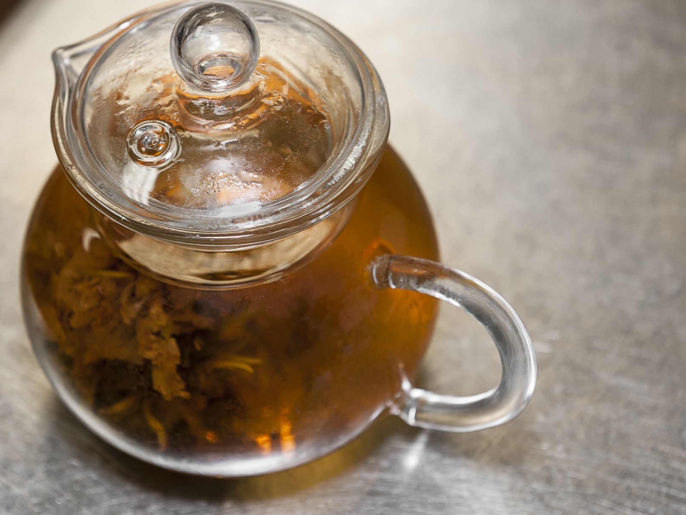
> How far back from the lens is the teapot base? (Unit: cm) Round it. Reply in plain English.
Somewhere near 29 centimeters.
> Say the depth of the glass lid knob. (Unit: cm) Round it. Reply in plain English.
Close to 28 centimeters.
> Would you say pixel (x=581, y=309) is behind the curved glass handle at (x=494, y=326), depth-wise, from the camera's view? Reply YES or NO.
YES
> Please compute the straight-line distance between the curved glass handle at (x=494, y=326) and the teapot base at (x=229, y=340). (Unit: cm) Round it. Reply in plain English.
Around 6 centimeters, point to point.
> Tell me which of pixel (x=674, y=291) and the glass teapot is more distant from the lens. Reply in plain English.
That would be pixel (x=674, y=291).
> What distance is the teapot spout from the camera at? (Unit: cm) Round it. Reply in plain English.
It's about 32 centimeters away.
